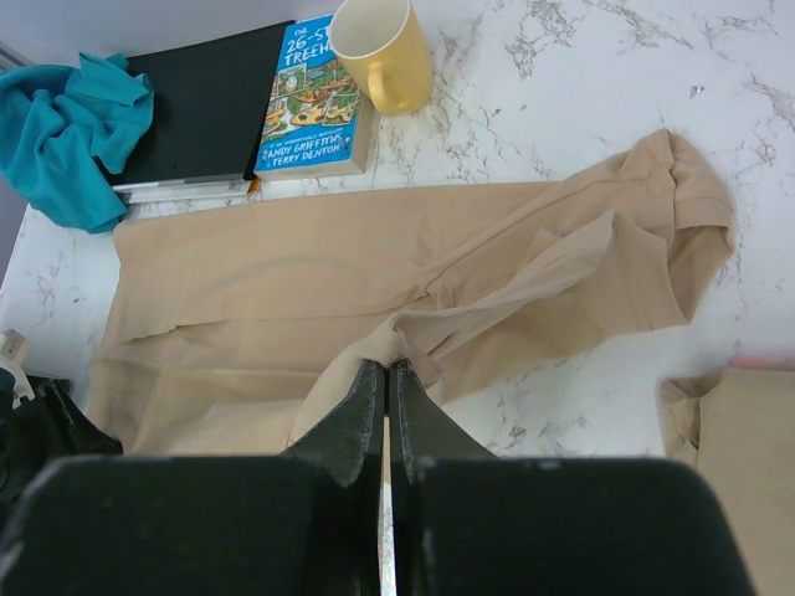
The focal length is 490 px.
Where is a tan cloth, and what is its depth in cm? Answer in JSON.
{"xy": [485, 282], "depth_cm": 42.6}
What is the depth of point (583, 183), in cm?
41.0
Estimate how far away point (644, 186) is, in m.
0.386
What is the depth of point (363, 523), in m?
0.052
